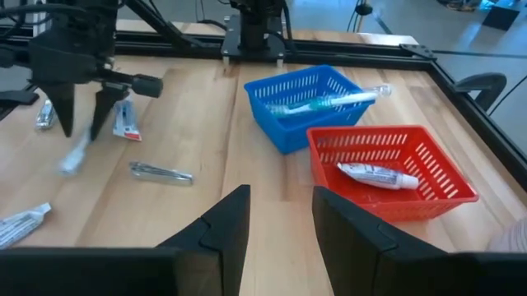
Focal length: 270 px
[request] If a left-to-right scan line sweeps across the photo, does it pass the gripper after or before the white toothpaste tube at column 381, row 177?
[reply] Before.
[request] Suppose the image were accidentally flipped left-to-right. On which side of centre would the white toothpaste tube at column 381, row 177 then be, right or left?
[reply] Left.
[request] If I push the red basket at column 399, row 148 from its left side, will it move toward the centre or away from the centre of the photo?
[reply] Away from the centre.
